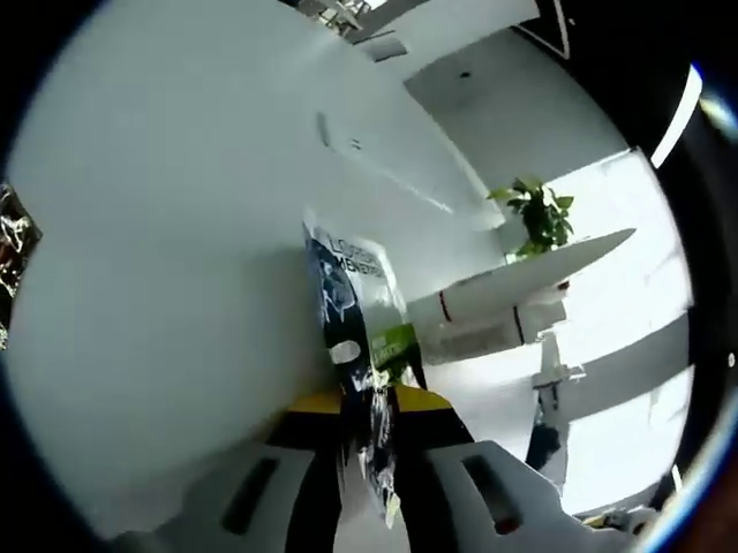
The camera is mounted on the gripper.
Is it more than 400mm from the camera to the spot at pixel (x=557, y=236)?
Yes.
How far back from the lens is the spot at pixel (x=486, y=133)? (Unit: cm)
Somewhere near 210.4cm.
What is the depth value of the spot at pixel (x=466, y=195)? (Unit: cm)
Maybe 64.7cm.
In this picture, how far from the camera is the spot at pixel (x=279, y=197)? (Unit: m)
It's 0.139m away.
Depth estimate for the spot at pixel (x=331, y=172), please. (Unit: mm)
188mm.
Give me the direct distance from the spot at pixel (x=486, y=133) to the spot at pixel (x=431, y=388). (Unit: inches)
Estimated: 109.0in.
